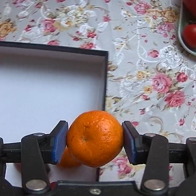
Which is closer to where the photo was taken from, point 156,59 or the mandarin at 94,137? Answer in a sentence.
The mandarin at 94,137 is closer to the camera.

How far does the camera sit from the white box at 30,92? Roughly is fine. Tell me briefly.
0.24 metres or so.

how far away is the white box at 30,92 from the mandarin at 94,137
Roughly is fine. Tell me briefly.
0.14 metres or so.

